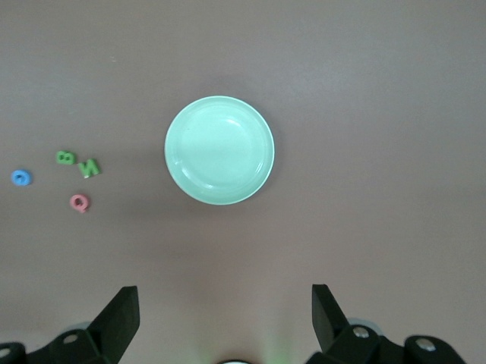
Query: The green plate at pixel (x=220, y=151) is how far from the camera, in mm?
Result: About 555 millimetres
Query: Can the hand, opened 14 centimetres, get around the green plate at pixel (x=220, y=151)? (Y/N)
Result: N
